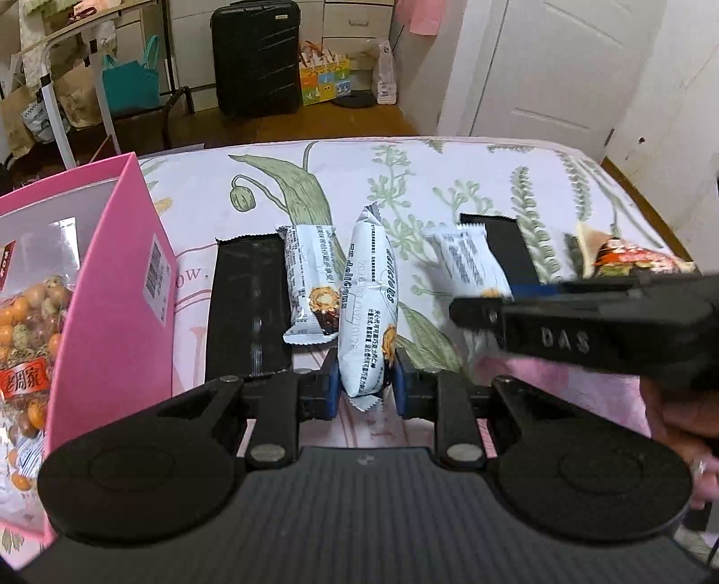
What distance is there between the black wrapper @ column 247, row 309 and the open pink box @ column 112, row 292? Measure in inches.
~3.8in
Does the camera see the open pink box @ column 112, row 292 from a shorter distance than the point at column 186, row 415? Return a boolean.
false
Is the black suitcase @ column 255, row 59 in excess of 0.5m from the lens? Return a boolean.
true
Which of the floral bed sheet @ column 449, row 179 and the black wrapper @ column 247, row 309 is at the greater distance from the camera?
The farther one is the floral bed sheet.
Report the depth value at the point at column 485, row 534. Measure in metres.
That's 0.039m.
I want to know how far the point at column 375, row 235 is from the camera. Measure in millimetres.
The camera is 156mm from the point at column 375, row 235.
